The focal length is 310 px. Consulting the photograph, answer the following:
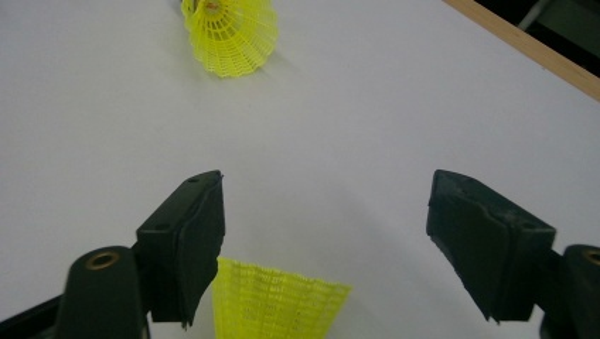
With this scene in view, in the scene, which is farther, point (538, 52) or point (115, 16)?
point (538, 52)

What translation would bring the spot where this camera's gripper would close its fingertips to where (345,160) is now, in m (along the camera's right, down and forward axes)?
(0.024, -0.013, 0.104)

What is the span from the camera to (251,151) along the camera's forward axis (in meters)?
0.207

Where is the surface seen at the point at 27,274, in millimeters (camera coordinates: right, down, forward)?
(-132, 51, 149)

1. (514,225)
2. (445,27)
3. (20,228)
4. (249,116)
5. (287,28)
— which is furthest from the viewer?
(445,27)

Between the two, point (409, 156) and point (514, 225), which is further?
point (409, 156)

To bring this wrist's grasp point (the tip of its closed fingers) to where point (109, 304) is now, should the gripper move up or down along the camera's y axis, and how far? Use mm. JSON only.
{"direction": "down", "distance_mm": 17}

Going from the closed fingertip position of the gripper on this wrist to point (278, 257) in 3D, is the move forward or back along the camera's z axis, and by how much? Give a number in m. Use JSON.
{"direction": "forward", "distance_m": 0.060}

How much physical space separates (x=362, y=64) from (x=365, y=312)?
207 millimetres

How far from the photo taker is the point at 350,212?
7.68 inches

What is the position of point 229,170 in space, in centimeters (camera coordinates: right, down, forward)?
(-4.4, 0.1, 19.7)

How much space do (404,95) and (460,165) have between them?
7.7 cm

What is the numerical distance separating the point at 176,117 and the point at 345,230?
13.7cm

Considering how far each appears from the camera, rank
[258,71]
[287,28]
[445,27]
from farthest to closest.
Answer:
[445,27], [287,28], [258,71]

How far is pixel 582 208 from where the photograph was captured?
232 millimetres

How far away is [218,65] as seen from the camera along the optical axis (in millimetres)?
235

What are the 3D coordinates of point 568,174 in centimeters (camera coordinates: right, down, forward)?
(21.9, 0.4, 24.9)

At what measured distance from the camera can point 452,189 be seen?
0.288 ft

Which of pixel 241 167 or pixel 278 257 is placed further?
pixel 241 167

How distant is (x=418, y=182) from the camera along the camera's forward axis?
21.7 centimetres

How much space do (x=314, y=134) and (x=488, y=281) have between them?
0.163m

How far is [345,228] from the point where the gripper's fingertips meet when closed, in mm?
84

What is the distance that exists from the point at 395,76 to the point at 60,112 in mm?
258

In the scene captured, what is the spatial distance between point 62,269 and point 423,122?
0.256 m

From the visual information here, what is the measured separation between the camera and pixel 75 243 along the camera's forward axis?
159 millimetres

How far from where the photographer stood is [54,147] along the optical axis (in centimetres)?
18.5

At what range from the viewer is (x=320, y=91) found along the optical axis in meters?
0.249
